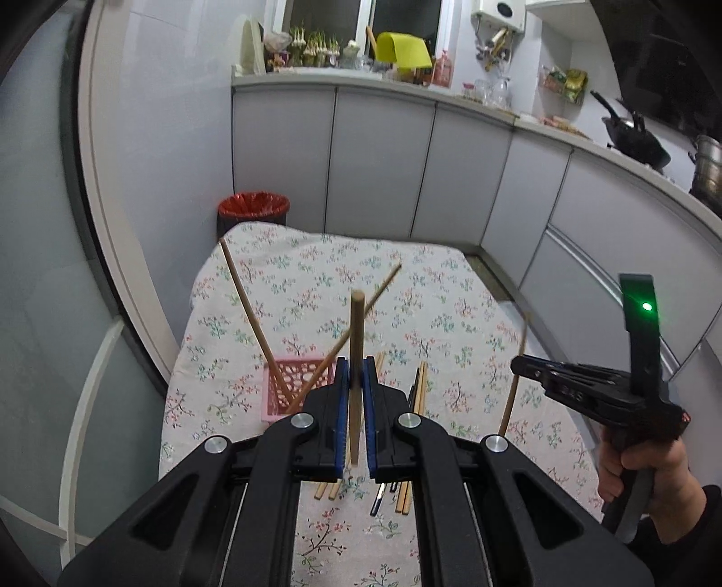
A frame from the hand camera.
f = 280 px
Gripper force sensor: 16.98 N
Depth estimate for the pink basket near 289,393, please. Roughly is fine. Tell me briefly.
Estimated at 30 cm.

So which is further, the floral-clothed counter near 451,289 or the wooden chopstick near 356,361? Tell me briefly.
The floral-clothed counter, I'd say.

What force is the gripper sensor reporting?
The gripper force sensor reports 16.98 N.

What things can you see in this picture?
Gripper, sticks, basket, floral cloth, cabinets, bin, pans

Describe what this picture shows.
In a kitchen with grey cabinets, a black gripper holds a wooden stick above a flower-patterned cloth with a pink basket and more sticks, while a hand at the right holds another black gripper device.

which one closer to camera, the surface at 390,431 or the surface at 478,248? Tell me briefly.
The surface at 390,431 is in front.

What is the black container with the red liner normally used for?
Holding rubbish

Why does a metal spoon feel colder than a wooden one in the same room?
Metal conducts heat away from your hand faster than wood does.

Who is nearer to the camera, the surface at 139,280 or the surface at 225,176? Tell me briefly.
The closer one is the surface at 139,280.

